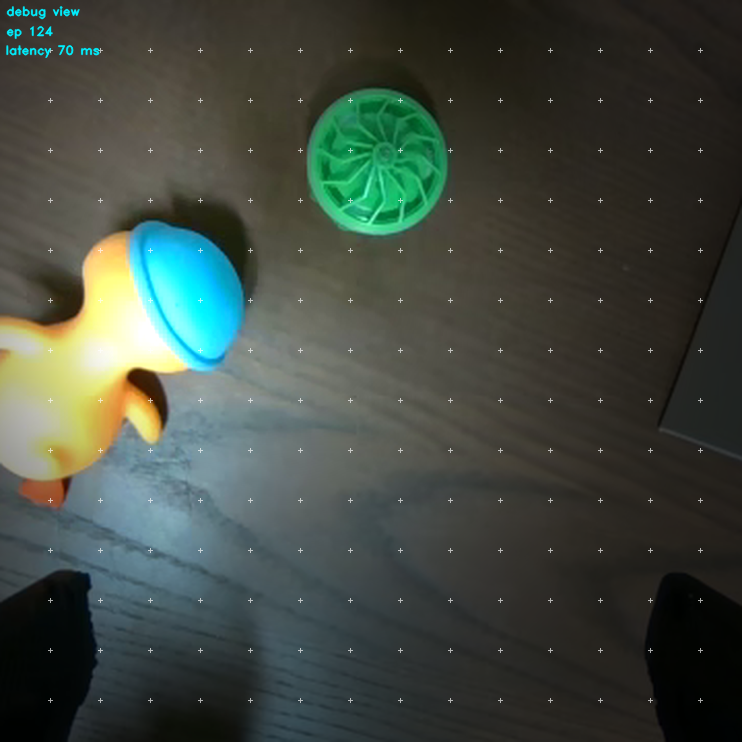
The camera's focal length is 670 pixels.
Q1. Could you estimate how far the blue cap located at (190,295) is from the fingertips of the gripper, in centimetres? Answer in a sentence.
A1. The blue cap located at (190,295) sits 14.5 cm from the gripper's fingertips.

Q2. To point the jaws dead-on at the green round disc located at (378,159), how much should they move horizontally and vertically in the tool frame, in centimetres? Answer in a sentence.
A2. The end effector points straight at the green round disc located at (378,159) after shifting 0.7 cm to the right and 3.5 cm up.

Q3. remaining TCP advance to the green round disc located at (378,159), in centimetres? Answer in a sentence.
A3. In the gripper's forward direction, the gap from the tips to the green round disc located at (378,159) measures 17.7 cm.

